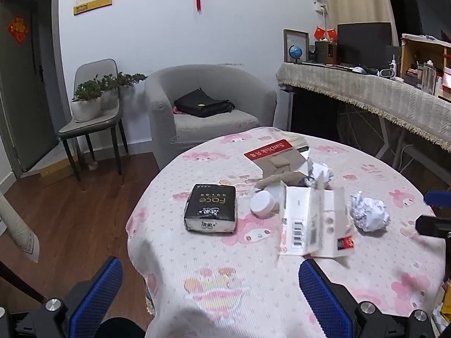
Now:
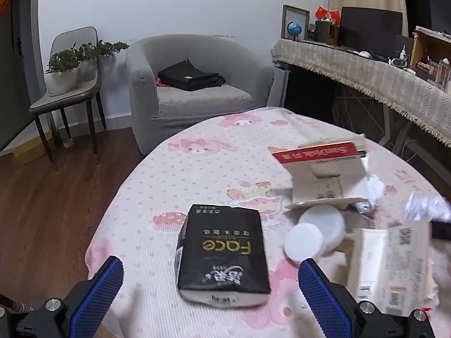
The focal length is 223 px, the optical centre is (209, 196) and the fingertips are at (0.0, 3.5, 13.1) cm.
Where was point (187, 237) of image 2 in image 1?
[191, 197]
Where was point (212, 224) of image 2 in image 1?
[205, 191]
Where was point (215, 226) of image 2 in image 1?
[207, 192]
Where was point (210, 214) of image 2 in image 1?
[205, 187]
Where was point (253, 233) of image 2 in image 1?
[228, 195]
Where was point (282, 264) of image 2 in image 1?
[249, 216]
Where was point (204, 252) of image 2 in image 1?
[199, 203]
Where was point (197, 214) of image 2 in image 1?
[197, 188]
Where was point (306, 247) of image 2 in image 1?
[261, 202]
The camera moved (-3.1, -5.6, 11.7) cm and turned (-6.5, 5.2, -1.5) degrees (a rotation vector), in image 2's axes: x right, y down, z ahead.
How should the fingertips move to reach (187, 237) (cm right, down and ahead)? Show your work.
In image 1: (191, 197)
Lens distortion: small
With the camera's turn undone = (191, 197) rotated by (6.5, -5.2, 1.5) degrees = (171, 171)
Shift in y = 171 - 237 = -66 px
Pixels from centre = 171 - 196 = -25 px
Depth = (focal length * move down - pixels from centre * move ahead) / shift = (223 * (-5.6) - (-25) * 11.7) / (-66) = (-1248.8 - (-292.5)) / (-66) = -956.3 / (-66) = 14.5 cm
Right of the camera = (x - centre x) * depth / focal length = (187 - 209) * 14.5 / 223 = -1.4 cm
Down from the camera = (y - centre y) * depth / focal length = (237 - 196) * 14.5 / 223 = 2.7 cm
From the fingertips = (right, down, depth) - fingertips = (-1.4, 2.7, 14.5) - (0.0, 3.5, 13.1) = (-1.4, -0.8, 1.4) cm
Would the fingertips close on that exact spot? no
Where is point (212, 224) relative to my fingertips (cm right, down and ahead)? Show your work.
In image 1: (205, 191)
Lens distortion: small
With the camera's turn undone = (205, 191) rotated by (6.5, -5.2, 1.5) degrees = (185, 165)
Shift in y = 165 - 224 = -59 px
Pixels from centre = 165 - 196 = -31 px
Depth = (focal length * move down - pixels from centre * move ahead) / shift = (223 * (-5.6) - (-31) * 11.7) / (-59) = (-1248.8 - (-362.7)) / (-59) = -886.1 / (-59) = 15.0 cm
Right of the camera = (x - centre x) * depth / focal length = (212 - 209) * 15.0 / 223 = 0.2 cm
Down from the camera = (y - centre y) * depth / focal length = (224 - 196) * 15.0 / 223 = 1.9 cm
From the fingertips = (right, down, depth) - fingertips = (0.2, 1.9, 15.0) - (0.0, 3.5, 13.1) = (0.2, -1.6, 1.9) cm
Would the fingertips close on that exact spot? no
